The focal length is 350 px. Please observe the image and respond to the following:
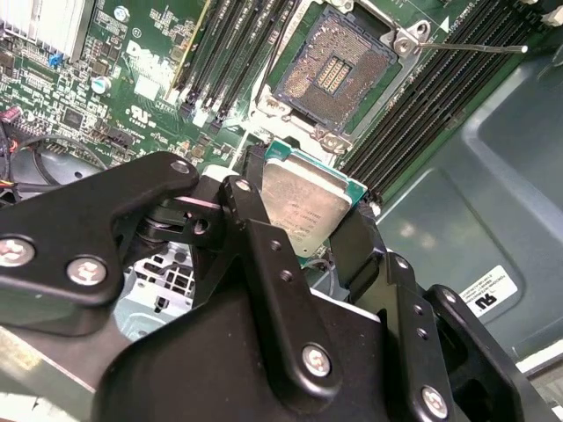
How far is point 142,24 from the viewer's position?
0.20m

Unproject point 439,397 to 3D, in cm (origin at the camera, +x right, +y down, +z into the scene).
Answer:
(3.3, 3.9, 7.1)

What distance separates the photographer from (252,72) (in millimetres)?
209

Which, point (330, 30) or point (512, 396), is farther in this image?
point (330, 30)

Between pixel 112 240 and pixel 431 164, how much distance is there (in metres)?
0.22

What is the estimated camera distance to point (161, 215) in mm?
102

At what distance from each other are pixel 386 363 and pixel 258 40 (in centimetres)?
18.2

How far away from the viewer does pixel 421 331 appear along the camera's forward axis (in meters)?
0.09

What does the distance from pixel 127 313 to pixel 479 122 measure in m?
0.26

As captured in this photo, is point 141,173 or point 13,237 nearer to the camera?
point 13,237

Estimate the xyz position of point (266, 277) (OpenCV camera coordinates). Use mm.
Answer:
(-3, 15, 78)

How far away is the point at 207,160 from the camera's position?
0.813ft

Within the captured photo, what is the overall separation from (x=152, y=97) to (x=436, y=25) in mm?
175

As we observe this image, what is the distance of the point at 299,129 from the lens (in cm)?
22.7

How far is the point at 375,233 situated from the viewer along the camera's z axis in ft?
0.46

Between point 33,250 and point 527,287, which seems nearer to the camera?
point 33,250

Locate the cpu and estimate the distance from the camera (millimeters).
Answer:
[303,202], 148 millimeters

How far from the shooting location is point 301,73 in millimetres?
208
